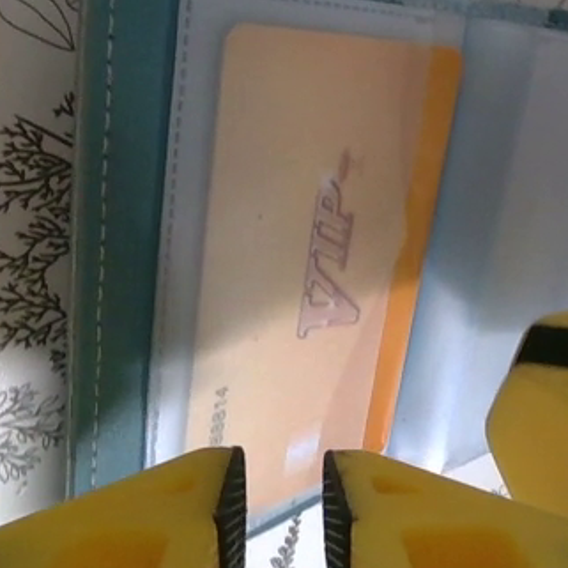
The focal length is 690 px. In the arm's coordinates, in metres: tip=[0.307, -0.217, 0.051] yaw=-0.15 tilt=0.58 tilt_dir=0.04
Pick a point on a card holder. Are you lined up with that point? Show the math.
Card holder: at (112, 209)
Going straight down, the gripper lands at: (214, 406)
Gap right in the picture ≈ -0.015 m
Gap up in the picture ≈ 0.036 m
Picture right, in the arm's axes = (cos(yaw), sin(yaw)) = (cos(-0.15), sin(-0.15)) = (0.989, -0.149)
Picture up, in the arm's axes = (-sin(yaw), cos(yaw)) = (0.149, 0.989)
Move = gap right × picture right + gap up × picture up = -0.015 × (0.989, -0.149) + 0.036 × (0.149, 0.989) = (-0.009, 0.038) m
Goal = tip + move = (0.307, -0.217) + (-0.009, 0.038) = (0.298, -0.179) m
Length of the move = √((-0.009)² + 0.038²) = 0.039 m
Lined up (within 0.02 m)? 0.039 ≥ 0.02, so no
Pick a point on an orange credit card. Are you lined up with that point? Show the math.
Orange credit card: at (312, 282)
Going straight down, the gripper lands at: (214, 406)
Gap right in the picture ≈ 0.020 m
Gap up in the picture ≈ 0.015 m
Picture right, in the arm's axes = (cos(yaw), sin(yaw)) = (cos(-0.15), sin(-0.15)) = (0.989, -0.149)
Picture up, in the arm's axes = (-sin(yaw), cos(yaw)) = (0.149, 0.989)
Move = gap right × picture right + gap up × picture up = 0.020 × (0.989, -0.149) + 0.015 × (0.149, 0.989) = (0.022, 0.012) m
Goal = tip + move = (0.307, -0.217) + (0.022, 0.012) = (0.329, -0.205) m
Length of the move = √(0.022² + 0.012²) = 0.025 m
Lined up (within 0.02 m)? 0.025 ≥ 0.02, so no
